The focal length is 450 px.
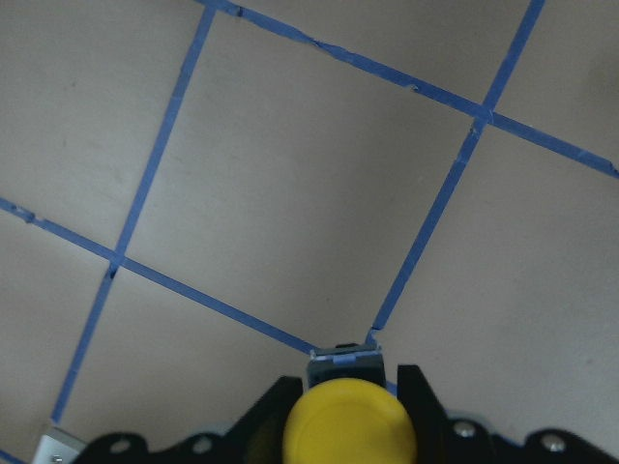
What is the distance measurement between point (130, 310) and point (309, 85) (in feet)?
0.860

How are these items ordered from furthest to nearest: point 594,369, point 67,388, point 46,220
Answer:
point 67,388, point 46,220, point 594,369

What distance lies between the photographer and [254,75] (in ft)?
1.219

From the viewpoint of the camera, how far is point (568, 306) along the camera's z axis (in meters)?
0.366

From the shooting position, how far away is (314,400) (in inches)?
5.30

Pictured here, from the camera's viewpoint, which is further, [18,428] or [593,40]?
[18,428]

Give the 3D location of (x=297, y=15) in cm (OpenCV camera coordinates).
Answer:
(-1.1, -17.4, 35.9)

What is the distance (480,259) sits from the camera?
0.371m

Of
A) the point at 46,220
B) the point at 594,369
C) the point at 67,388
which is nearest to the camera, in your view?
the point at 594,369

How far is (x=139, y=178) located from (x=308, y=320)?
0.642 feet

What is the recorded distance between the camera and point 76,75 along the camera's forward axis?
39.1cm

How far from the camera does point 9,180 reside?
0.415 meters

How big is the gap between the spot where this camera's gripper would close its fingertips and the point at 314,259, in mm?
232

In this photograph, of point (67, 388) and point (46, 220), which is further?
point (67, 388)

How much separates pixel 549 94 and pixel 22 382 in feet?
1.801

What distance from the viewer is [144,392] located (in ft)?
1.420

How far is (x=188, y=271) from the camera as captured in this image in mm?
407

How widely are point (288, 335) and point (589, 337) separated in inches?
9.89

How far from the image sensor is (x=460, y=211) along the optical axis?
0.367 metres

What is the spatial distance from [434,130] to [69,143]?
319 millimetres

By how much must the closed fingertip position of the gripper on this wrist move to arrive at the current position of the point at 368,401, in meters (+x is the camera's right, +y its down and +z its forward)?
(0.005, -0.008, -0.029)

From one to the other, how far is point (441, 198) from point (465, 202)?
0.020m

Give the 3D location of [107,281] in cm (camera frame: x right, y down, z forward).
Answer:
(-19.0, 4.5, 41.9)

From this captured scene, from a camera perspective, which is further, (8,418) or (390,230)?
(8,418)

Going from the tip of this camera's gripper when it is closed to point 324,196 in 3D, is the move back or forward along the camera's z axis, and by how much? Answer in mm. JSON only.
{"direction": "forward", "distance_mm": 219}

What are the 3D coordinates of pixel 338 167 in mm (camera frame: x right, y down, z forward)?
(23, -55, 374)

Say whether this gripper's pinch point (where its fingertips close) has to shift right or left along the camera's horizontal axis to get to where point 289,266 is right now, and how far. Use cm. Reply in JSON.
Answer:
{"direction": "left", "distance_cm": 3.1}
